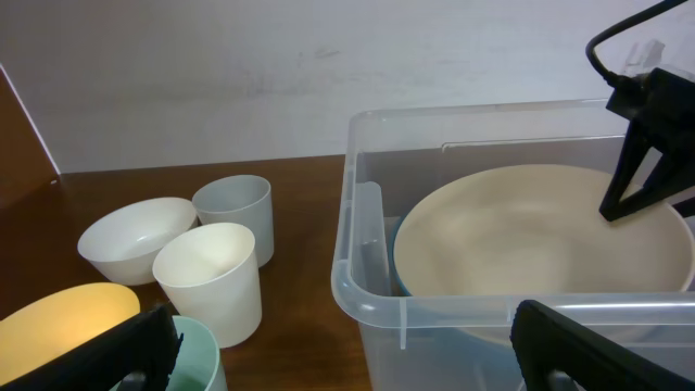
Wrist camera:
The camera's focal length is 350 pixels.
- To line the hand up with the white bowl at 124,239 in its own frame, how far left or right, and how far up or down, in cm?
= left: 26.2, down: 15.2
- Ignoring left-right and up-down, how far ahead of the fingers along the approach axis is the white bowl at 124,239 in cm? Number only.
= 27.2
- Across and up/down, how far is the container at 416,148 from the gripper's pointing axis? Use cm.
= right: 6.9, down: 4.3
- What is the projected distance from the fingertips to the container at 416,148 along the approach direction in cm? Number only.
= 27.6
